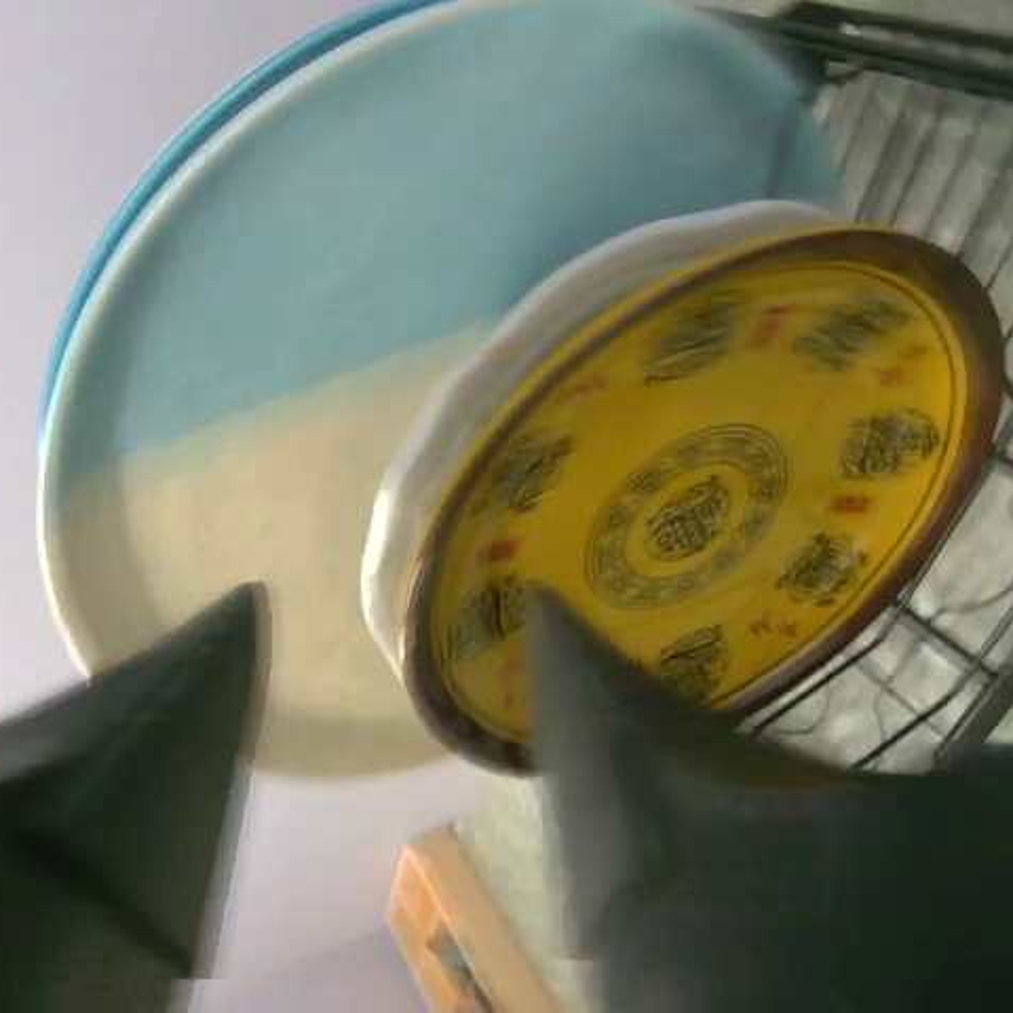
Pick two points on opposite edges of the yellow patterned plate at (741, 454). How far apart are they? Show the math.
True span ≈ 14.7 cm
Edges: (452, 747), (945, 254)
Span in the image = √((945 - 452)² + (747 - 254)²) = 697 px
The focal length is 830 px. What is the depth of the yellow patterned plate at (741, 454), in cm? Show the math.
Distance = focal length × true span / span in the image = 830 × 14.7 / 697 = 17.5 cm
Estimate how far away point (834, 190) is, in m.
0.179
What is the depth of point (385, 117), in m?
0.141
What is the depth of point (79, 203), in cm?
36.6
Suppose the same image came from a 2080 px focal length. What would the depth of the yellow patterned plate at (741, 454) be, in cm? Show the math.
Distance = focal length × true span / span in the image = 2080 × 14.7 / 697 = 43.9 cm
